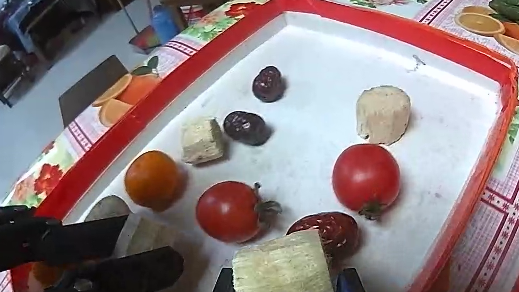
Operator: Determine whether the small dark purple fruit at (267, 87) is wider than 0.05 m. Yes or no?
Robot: No.
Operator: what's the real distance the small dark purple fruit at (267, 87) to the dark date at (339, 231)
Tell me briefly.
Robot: Somewhere around 0.111 m.
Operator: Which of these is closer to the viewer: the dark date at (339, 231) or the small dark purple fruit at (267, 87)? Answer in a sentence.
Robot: It's the dark date.
